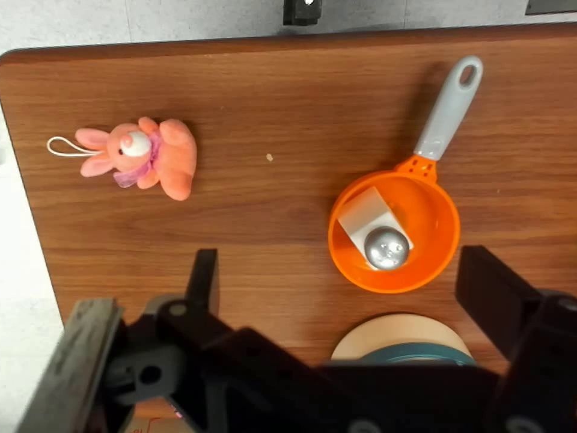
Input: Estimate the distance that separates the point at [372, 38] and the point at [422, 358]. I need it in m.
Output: about 0.220 meters
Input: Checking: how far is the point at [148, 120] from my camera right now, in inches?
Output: about 10.9 inches
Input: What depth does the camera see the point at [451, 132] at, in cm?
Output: about 27.3 centimeters
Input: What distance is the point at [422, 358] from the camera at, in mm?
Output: about 321 millimeters
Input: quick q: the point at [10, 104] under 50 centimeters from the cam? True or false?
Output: true
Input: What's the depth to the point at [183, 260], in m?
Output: about 0.349 meters
